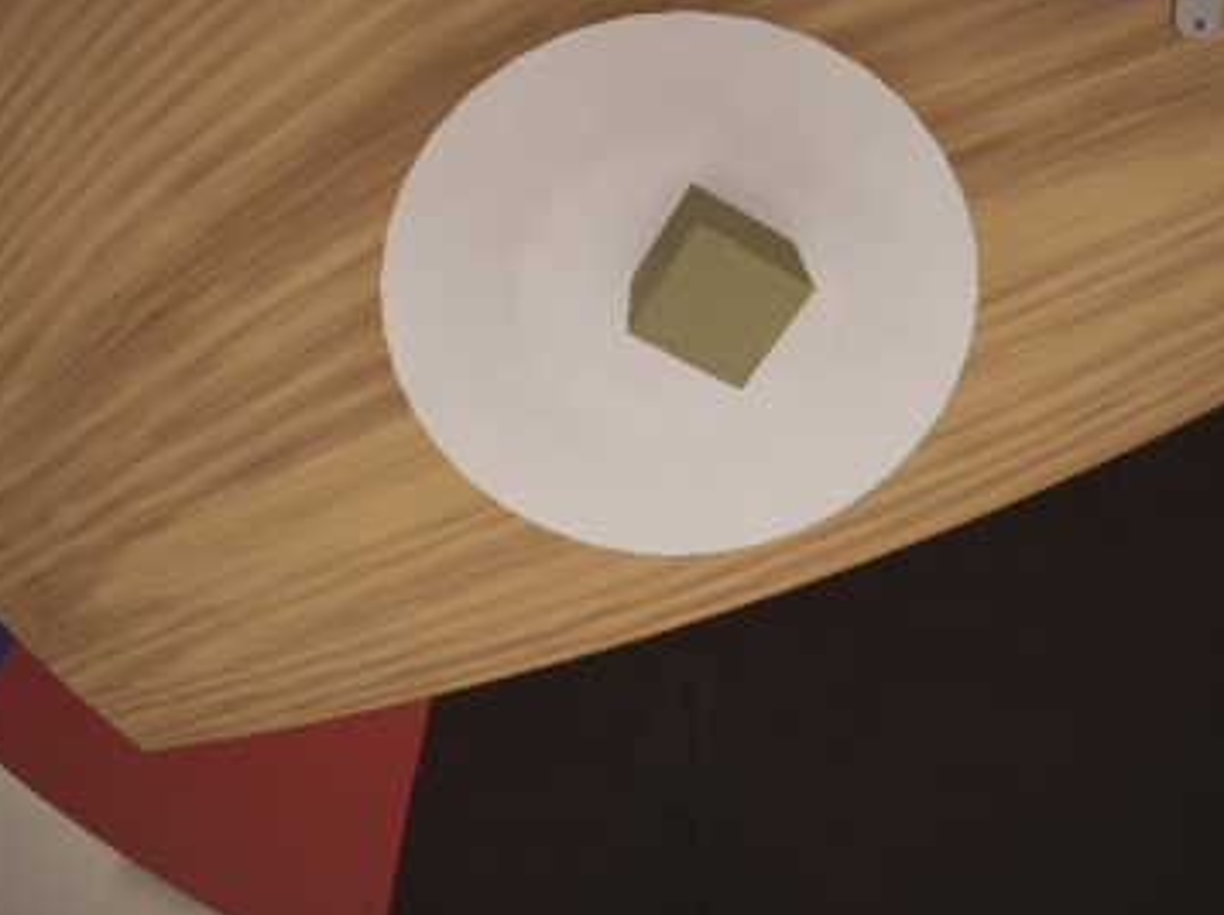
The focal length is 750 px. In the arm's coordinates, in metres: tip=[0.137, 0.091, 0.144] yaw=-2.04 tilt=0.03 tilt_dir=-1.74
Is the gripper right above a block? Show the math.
Block: at (718, 289)
Going straight down, the gripper lands at: (672, 336)
Error right in the image ≈ 0.011 m
Error up in the image ≈ 0.013 m
Image right, in the arm's axes = (cos(yaw), sin(yaw)) = (cos(-2.04), sin(-2.04)) = (-0.452, -0.892)
Image up, in the arm's axes = (-sin(yaw), cos(yaw)) = (0.892, -0.452)
Move = error right * image right + error up * image up = 0.011 * (-0.452, -0.892) + 0.013 * (0.892, -0.452) = (0.007, -0.016) m
New position = tip + move = (0.137, 0.091) + (0.007, -0.016) = (0.144, 0.075) m
Distance to move = sqrt(0.007^2 + (-0.016)^2) = 0.017 m
Lined up (within 0.02 m)? 0.017 < 0.02, so yes
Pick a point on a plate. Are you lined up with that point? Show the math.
Plate: at (574, 231)
Going straight down, the gripper lands at: (672, 336)
Error right in the image ≈ -0.028 m
Error up in the image ≈ 0.017 m
Image right, in the arm's axes = (cos(yaw), sin(yaw)) = (cos(-2.04), sin(-2.04)) = (-0.452, -0.892)
Image up, in the arm's axes = (-sin(yaw), cos(yaw)) = (0.892, -0.452)
Move = error right * image right + error up * image up = -0.028 * (-0.452, -0.892) + 0.017 * (0.892, -0.452) = (0.028, 0.017) m
New position = tip + move = (0.137, 0.091) + (0.028, 0.017) = (0.165, 0.108) m
Distance to move = sqrt(0.028^2 + 0.017^2) = 0.033 m
Lined up (within 0.02 m)? 0.033 >= 0.02, so no
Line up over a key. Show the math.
Key: at (1198, 8)
Going straight down, the gripper lands at: (672, 336)
Error right in the image ≈ 0.170 m
Error up in the image ≈ 0.098 m
Image right, in the arm's axes = (cos(yaw), sin(yaw)) = (cos(-2.04), sin(-2.04)) = (-0.452, -0.892)
Image up, in the arm's axes = (-sin(yaw), cos(yaw)) = (0.892, -0.452)
Move = error right * image right + error up * image up = 0.170 * (-0.452, -0.892) + 0.098 * (0.892, -0.452) = (0.011, -0.196) m
New position = tip + move = (0.137, 0.091) + (0.011, -0.196) = (0.148, -0.105) m
Distance to move = sqrt(0.011^2 + (-0.196)^2) = 0.196 m
Lined up to begin with (within 0.02 m)? 0.196 >= 0.02, so no
